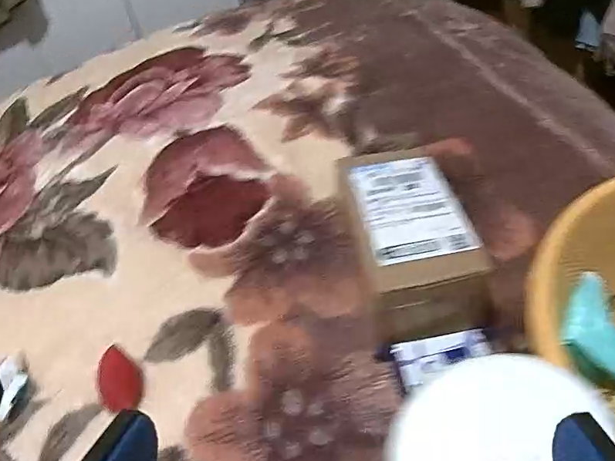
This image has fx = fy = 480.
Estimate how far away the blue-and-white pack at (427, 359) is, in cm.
36.0
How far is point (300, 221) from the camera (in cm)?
47.7
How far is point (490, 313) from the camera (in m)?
0.376
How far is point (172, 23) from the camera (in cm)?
141.8
